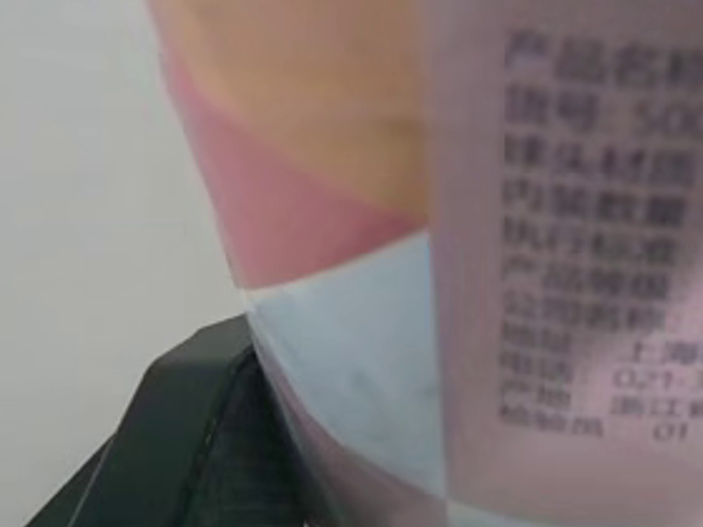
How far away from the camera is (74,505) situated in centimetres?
6.6

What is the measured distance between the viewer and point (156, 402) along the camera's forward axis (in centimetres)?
7.2

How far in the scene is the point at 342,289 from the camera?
56 mm

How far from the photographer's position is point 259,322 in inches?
2.54

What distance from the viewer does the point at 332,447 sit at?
2.54 inches

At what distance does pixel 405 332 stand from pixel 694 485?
0.019 m

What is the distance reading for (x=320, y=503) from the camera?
0.239ft

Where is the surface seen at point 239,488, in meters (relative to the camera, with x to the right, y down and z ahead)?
(-0.008, 0.016, 0.070)

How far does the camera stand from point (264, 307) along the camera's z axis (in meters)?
0.062

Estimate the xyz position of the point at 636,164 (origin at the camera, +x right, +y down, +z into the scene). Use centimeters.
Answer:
(1.4, -0.5, 4.7)

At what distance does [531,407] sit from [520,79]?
0.018 metres

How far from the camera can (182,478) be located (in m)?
0.065

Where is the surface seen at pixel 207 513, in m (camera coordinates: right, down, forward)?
(-0.009, 0.016, 0.066)

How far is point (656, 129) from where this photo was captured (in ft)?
0.152
